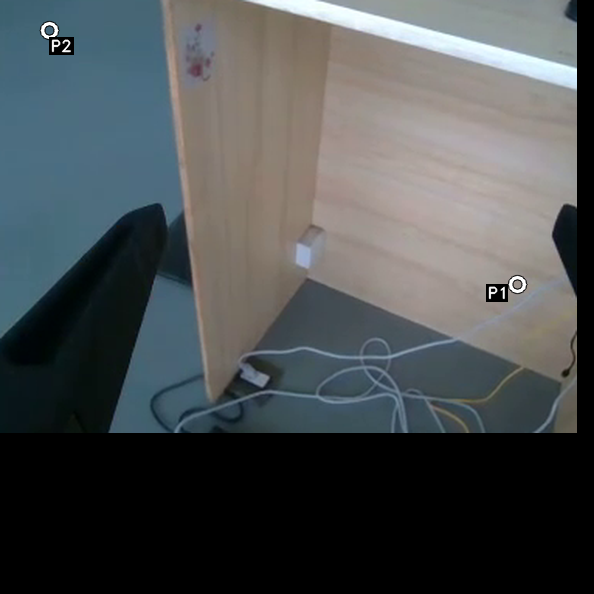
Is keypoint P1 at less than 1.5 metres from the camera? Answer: yep
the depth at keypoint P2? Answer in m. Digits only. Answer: 2.49
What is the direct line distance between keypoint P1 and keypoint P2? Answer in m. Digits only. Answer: 2.35
